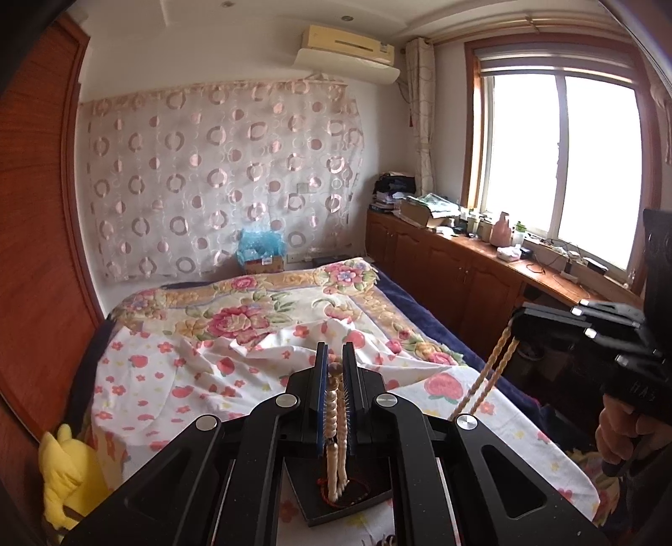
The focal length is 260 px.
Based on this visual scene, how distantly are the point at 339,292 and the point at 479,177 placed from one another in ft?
4.83

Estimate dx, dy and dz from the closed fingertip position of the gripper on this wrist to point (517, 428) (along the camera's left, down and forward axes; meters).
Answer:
(-0.330, 0.224, 0.196)

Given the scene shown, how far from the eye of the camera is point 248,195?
1.82 meters

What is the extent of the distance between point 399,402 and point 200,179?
1.97 metres

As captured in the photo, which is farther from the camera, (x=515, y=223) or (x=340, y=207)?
(x=340, y=207)

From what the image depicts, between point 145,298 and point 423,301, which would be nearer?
point 145,298

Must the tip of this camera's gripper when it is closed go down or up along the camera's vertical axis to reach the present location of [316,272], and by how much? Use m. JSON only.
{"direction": "up", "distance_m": 0.107}

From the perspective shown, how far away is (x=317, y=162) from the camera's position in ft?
6.19

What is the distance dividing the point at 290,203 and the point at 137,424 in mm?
1846

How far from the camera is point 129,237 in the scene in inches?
57.97

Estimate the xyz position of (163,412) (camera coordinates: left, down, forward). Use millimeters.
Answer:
(465, 342, 522)

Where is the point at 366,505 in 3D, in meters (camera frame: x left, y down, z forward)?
(-0.038, 0.265, 0.225)

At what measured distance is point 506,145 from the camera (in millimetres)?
1409

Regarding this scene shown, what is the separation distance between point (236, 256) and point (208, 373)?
4.496 ft

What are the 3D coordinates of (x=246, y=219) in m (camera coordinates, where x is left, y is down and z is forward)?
(0.698, -0.514, 1.892)

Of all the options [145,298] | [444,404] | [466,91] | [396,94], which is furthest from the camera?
[396,94]

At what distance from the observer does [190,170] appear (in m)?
1.51

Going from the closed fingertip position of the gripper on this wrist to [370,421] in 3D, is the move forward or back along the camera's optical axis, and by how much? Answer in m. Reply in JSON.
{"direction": "back", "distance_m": 0.058}

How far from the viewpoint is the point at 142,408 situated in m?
0.51

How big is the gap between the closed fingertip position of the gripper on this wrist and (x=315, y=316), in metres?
1.00

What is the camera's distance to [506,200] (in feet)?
5.10

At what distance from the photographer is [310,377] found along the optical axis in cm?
9.5

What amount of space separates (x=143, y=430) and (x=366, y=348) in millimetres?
698

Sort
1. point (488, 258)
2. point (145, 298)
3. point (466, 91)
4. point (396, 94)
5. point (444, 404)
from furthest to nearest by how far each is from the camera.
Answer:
point (396, 94) → point (466, 91) → point (488, 258) → point (145, 298) → point (444, 404)

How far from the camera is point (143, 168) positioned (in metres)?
1.32

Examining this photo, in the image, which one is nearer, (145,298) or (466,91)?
(145,298)

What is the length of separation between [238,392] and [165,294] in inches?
31.09
